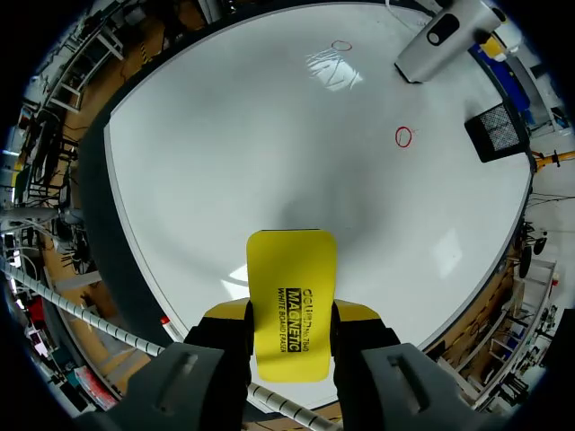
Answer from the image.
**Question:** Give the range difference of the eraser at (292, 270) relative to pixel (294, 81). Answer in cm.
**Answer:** Estimated -8.1 centimeters.

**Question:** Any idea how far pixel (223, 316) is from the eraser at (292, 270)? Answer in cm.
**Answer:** It comes to 4.2 centimeters.

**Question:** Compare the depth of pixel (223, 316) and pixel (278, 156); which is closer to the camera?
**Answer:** Pixel (223, 316) is nearer.

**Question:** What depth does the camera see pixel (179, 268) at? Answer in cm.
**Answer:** It's roughly 17.5 centimeters from the lens.

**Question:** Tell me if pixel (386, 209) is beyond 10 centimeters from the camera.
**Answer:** yes

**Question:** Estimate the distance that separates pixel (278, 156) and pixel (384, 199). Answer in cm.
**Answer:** ~11.3 centimeters

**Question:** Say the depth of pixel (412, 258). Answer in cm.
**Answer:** That's 17.5 centimeters.

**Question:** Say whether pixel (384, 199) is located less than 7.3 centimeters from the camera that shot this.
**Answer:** no

